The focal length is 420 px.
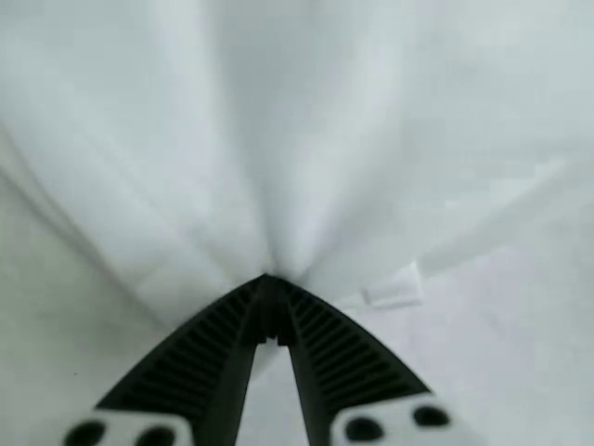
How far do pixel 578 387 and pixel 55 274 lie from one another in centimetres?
15.8

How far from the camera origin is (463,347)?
0.123 meters

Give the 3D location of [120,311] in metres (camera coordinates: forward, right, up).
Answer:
(0.125, -0.052, -0.026)

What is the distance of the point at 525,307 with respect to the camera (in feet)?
0.389

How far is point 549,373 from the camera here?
124 mm

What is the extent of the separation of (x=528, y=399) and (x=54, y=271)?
0.145 metres

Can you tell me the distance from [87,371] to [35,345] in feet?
0.057

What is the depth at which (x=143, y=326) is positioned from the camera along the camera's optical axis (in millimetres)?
126

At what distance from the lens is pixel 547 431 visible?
0.432 ft

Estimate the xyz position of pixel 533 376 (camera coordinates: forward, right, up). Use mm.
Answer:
(125, 71, -46)

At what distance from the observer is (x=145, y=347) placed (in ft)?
0.420

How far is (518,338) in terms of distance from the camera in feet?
0.398

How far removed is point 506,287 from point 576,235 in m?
0.023

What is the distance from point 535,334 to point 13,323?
0.502 feet

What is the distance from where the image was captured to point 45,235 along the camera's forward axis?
0.117 m

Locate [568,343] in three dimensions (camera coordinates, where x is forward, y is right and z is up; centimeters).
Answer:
(12.1, 7.8, -3.4)

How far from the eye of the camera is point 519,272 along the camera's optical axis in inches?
4.60

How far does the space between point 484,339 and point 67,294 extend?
0.121m
